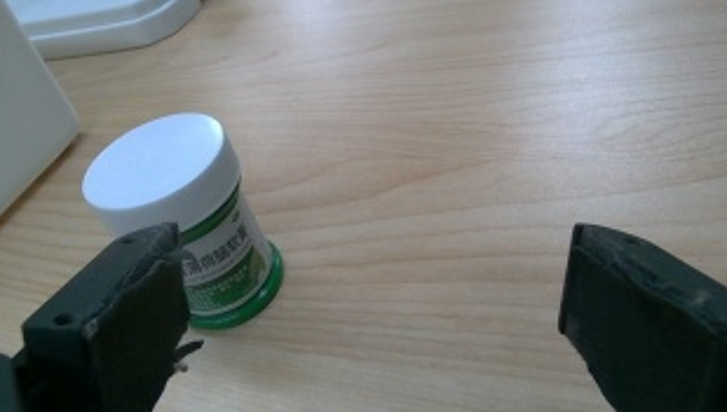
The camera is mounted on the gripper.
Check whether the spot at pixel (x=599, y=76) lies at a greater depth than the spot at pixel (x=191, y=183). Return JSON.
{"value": true}
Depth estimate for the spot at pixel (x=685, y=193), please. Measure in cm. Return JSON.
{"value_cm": 15.7}
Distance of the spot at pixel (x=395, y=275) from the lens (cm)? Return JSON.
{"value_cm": 15.6}
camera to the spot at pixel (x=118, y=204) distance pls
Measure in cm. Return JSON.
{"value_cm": 11.9}
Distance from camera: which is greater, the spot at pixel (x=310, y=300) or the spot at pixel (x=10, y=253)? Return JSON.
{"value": "spot at pixel (x=10, y=253)"}
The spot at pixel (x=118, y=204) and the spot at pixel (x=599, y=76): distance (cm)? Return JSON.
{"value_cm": 18.5}
